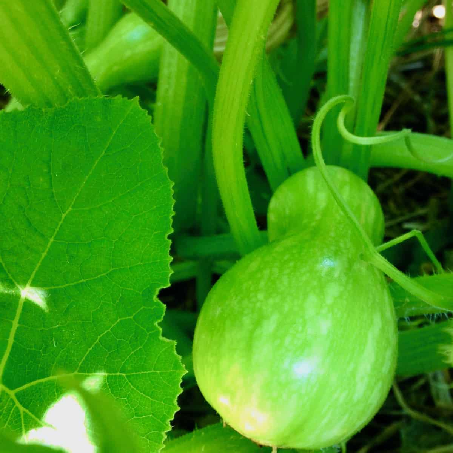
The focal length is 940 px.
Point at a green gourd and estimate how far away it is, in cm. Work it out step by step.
Pixel: (301, 322)
Edge pixels: (274, 444), (335, 168)
Size in pixels = sqrt((335 - 274)**2 + (444 - 168)**2) = 283 px
Physical size ~ 13.3 cm
Distance from the camera = focal length * physical size / size in pixels = 940 * 13.3 / 283 = 44.2 cm
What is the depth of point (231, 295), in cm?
45.1
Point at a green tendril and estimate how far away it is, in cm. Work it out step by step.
Pixel: (356, 225)
Edge pixels: (315, 118), (436, 306)
Size in pixels = sqrt((436 - 315)**2 + (306 - 118)**2) = 224 px
Physical size ~ 10.5 cm
Distance from the camera = focal length * physical size / size in pixels = 940 * 10.5 / 224 = 44.1 cm
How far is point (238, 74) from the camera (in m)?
0.423
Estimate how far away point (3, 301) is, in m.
0.445
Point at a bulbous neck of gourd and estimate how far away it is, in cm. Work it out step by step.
Pixel: (321, 205)
Edge pixels: (269, 205), (379, 204)
Size in pixels = sqrt((379 - 269)**2 + (205 - 204)**2) = 110 px
Physical size ~ 5.8 cm
Distance from the camera = focal length * physical size / size in pixels = 940 * 5.8 / 110 = 49.6 cm
